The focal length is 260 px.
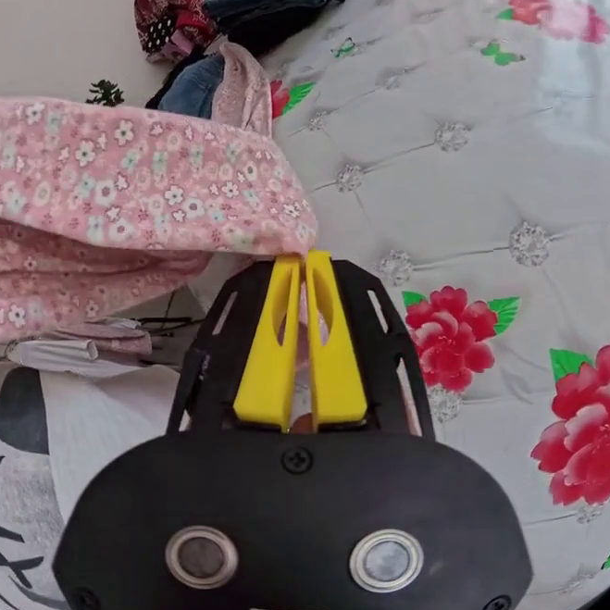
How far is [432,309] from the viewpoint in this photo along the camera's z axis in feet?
0.500

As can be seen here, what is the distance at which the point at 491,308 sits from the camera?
0.130 m

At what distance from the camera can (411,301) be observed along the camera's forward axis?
0.161 metres

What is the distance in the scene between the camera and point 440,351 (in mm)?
147

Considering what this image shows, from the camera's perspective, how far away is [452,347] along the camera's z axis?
0.468ft

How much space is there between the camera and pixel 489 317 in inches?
5.16

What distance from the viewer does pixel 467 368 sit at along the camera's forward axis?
0.136 m

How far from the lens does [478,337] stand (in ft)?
0.440
